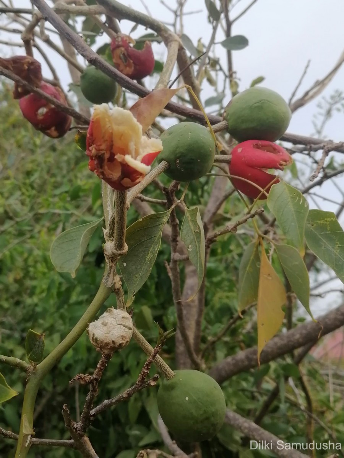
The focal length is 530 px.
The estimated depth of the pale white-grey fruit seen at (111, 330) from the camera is thirty centimetres.
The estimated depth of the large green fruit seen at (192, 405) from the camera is thirty-seven centimetres.
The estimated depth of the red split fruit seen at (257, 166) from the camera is forty-one centimetres.
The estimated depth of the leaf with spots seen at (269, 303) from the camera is forty-three centimetres.
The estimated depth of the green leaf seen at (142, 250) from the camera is thirty-seven centimetres.
